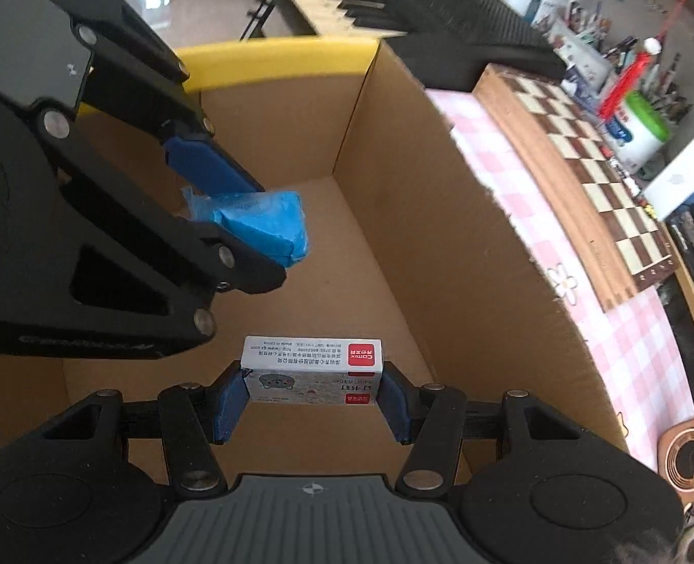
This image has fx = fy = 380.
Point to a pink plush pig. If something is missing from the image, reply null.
null
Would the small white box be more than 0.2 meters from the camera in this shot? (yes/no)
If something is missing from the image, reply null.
no
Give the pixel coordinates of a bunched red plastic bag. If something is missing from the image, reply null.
null
